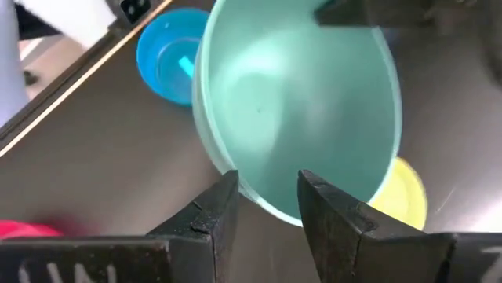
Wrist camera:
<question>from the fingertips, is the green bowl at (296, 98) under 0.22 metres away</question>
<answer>yes</answer>
